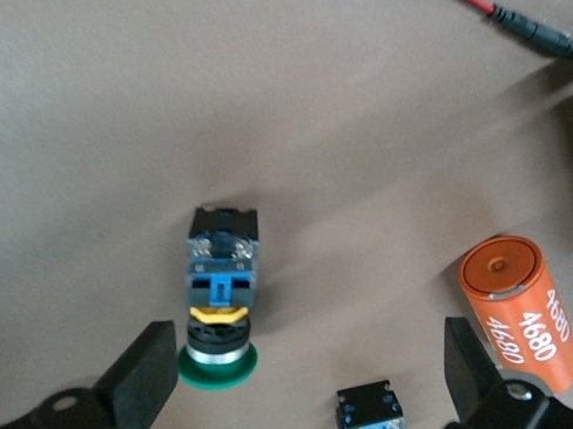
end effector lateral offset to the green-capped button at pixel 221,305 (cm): left 4
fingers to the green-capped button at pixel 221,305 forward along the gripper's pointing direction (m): 0.03
